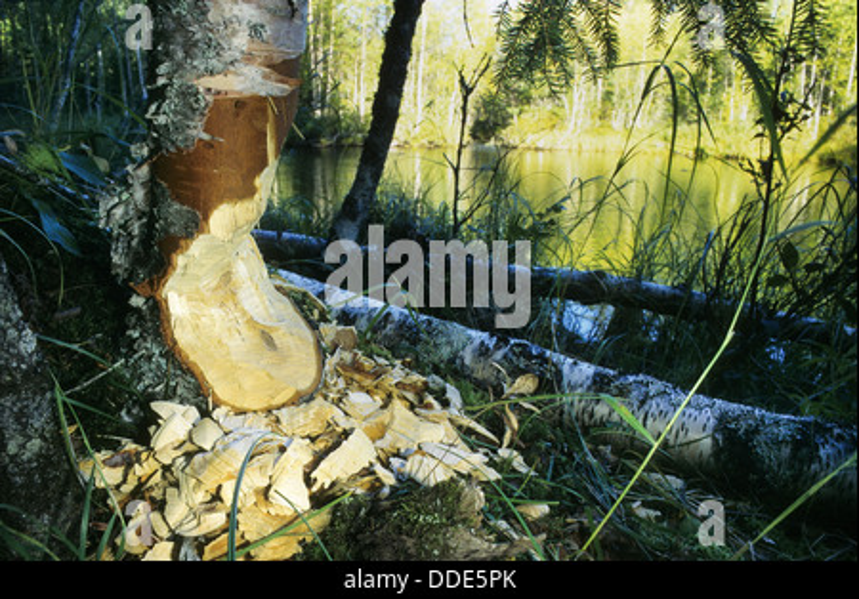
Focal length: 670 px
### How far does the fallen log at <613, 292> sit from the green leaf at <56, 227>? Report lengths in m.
1.42 m

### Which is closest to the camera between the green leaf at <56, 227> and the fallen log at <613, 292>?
the green leaf

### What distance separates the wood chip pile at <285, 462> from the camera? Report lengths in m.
1.05 m

